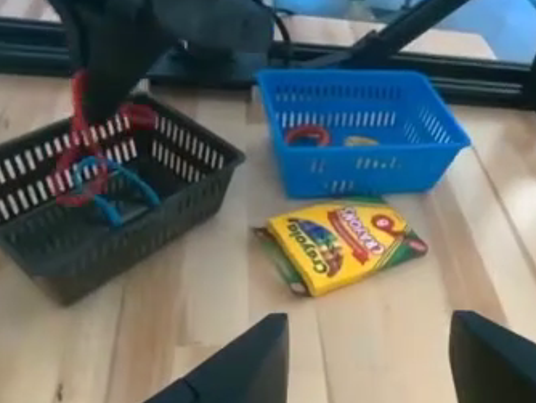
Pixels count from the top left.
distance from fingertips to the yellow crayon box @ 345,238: 26.8 cm
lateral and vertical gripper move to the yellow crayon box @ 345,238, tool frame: right by 0.1 cm; down by 6.9 cm
